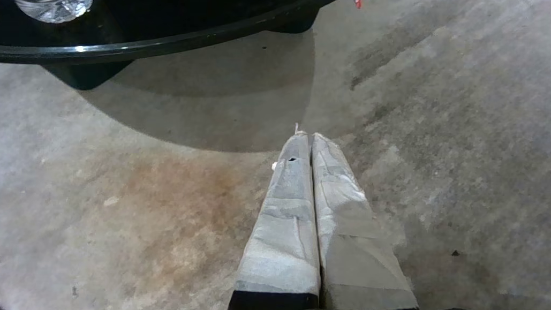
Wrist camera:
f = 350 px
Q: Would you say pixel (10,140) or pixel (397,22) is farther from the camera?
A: pixel (397,22)
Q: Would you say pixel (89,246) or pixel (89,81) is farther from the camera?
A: pixel (89,81)
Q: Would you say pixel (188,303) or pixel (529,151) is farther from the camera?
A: pixel (529,151)
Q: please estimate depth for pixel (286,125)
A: 76.1 centimeters
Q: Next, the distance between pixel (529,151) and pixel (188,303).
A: 78.3 centimeters
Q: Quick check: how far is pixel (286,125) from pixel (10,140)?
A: 58.3 centimeters
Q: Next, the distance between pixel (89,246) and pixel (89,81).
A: 34.8 centimeters
